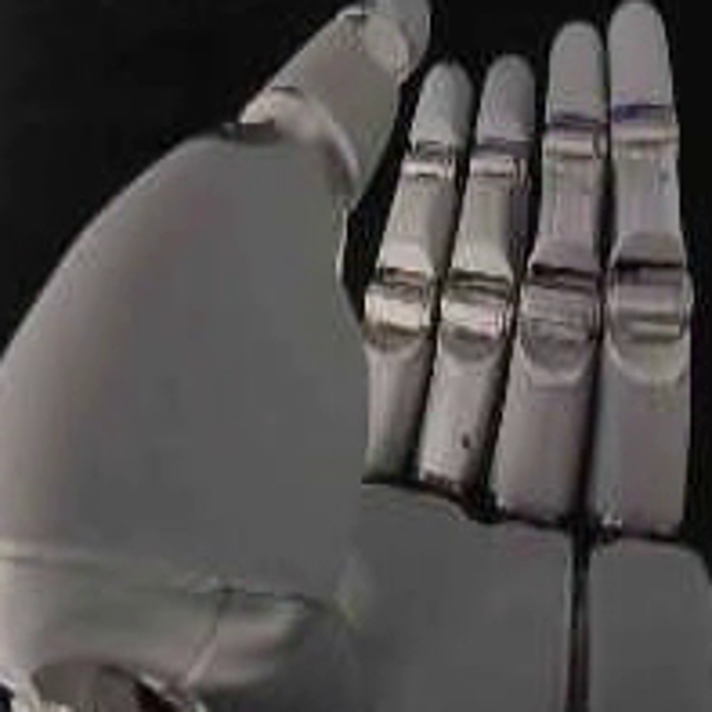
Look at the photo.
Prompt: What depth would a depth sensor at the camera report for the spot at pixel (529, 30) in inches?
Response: 21.9 inches

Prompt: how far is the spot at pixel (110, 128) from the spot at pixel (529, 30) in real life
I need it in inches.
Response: 28.3 inches

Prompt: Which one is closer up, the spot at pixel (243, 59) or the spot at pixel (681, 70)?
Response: the spot at pixel (681, 70)

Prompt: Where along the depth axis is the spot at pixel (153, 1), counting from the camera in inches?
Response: 29.0 inches

